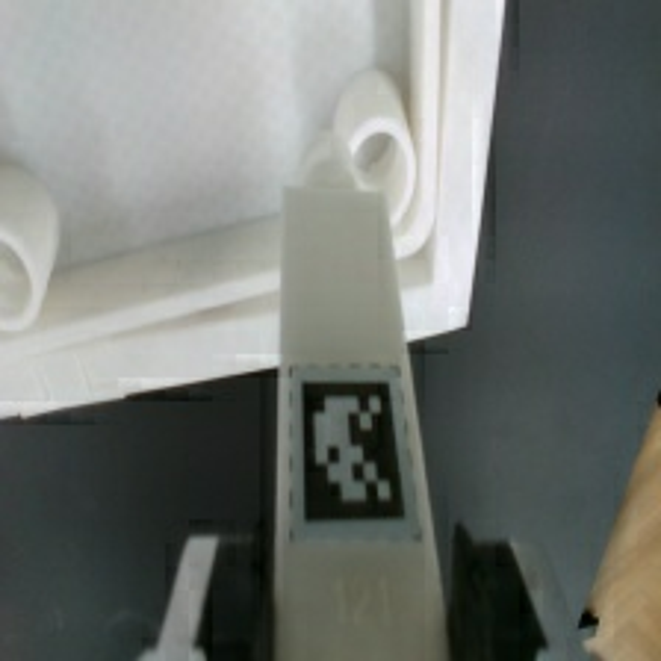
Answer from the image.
Query: Seen from the camera, which is farther off, point x=246, y=154 or point x=146, y=429? Return JSON.
Result: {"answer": "point x=146, y=429"}
Query: Depth to point x=261, y=361, please. [m] Return JSON.
Result: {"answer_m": 0.230}
Query: Give me the depth of point x=84, y=72. [m] Return JSON.
Result: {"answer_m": 0.197}
Query: I want to know how far point x=246, y=154 is from point x=281, y=101. [m] Return JSON.
Result: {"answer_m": 0.023}
Query: Answer this for the image: point x=606, y=523 closer to the camera than point x=281, y=101? Return JSON.
Result: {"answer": false}
Query: depth from camera for point x=438, y=370
[m] Return JSON.
Result: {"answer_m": 0.289}
Query: how far away is point x=146, y=429 from point x=261, y=361
[m] Return JSON.
Result: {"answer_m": 0.097}
